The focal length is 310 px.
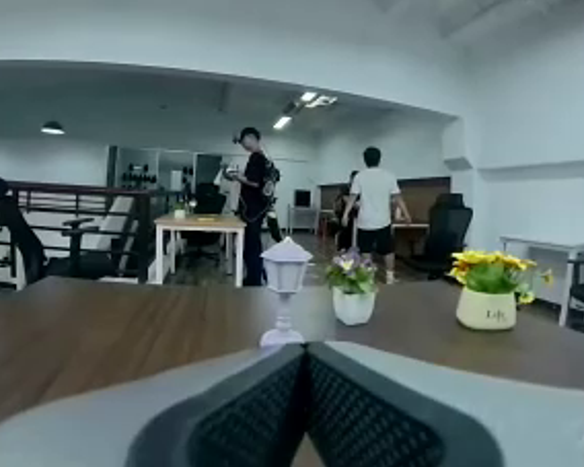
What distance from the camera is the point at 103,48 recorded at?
2.231m

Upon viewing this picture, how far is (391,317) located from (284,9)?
301.6 cm

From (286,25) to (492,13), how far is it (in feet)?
6.851

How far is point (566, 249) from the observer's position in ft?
6.816

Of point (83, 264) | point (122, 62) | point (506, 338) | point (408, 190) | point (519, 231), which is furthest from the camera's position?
point (408, 190)

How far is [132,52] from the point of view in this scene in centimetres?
230.4

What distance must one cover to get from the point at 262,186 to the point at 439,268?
185.9 cm

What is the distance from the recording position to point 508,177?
279.8 centimetres

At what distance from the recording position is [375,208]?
11.230ft

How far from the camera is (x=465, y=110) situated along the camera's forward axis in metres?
3.086

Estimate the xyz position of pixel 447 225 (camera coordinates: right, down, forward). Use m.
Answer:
(1.535, -0.051, 2.892)

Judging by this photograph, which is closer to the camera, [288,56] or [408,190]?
[288,56]

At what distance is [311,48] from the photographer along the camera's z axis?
2.655 metres

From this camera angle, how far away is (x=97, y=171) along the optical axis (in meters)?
4.361

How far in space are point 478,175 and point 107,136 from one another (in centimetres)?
524.6

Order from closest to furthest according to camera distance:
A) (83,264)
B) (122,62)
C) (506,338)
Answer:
(506,338) < (83,264) < (122,62)

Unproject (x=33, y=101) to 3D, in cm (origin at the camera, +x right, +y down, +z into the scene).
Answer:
(-417.0, -196.0, 380.8)

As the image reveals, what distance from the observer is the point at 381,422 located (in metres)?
0.075

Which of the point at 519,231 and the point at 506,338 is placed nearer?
the point at 506,338

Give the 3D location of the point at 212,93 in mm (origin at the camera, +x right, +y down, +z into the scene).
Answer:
(-1300, -2245, 4588)

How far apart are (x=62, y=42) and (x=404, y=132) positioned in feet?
14.179

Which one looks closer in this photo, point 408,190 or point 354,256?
point 354,256

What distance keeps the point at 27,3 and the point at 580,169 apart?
17.584 feet
